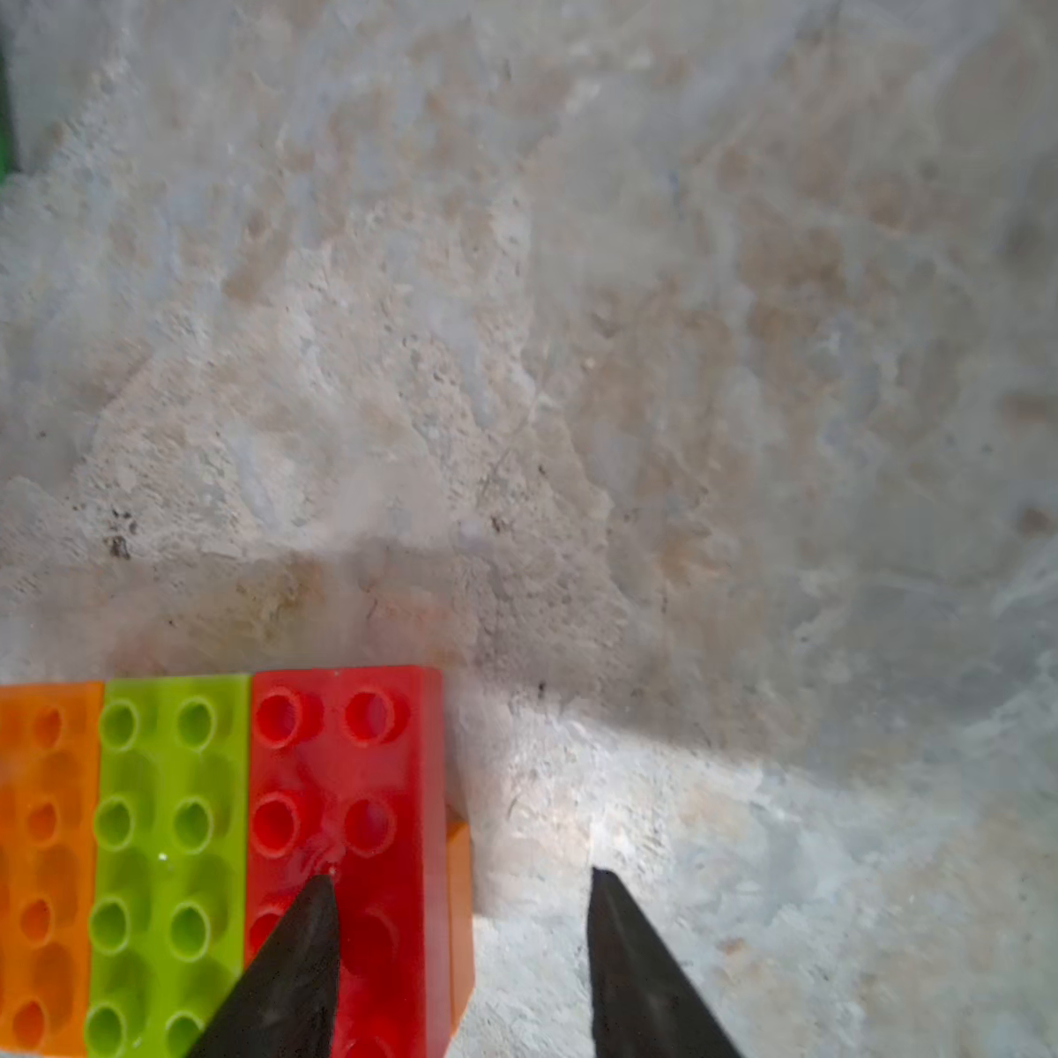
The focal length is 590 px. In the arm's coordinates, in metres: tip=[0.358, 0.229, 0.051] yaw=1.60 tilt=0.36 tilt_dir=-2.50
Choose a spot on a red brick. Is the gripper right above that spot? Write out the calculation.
Red brick: at (346, 789)
Spot straight below the gripper: (496, 774)
Error right in the picture ≈ -0.021 m
Error up in the picture ≈ 0.013 m, after correcting for the viewing angle (in raw pixels, the point is below the landing spot)
Picture right, in the arm's axes = (cos(yaw), sin(yaw)) = (cos(1.60), sin(1.60)) = (-0.029, 1.000)
Picture up, in the arm's axes = (-sin(yaw), cos(yaw)) = (-1.000, -0.029)
Move = error right × picture right + error up × picture up = -0.021 × (-0.029, 1.000) + 0.013 × (-1.000, -0.029) = (-0.012, -0.021) m
New position = tip + move = (0.358, 0.229) + (-0.012, -0.021) = (0.346, 0.208) m
Distance to move = √((-0.012)² + (-0.021)²) = 0.024 m
Lined up (within 0.02 m)? 0.024 ≥ 0.02, so no
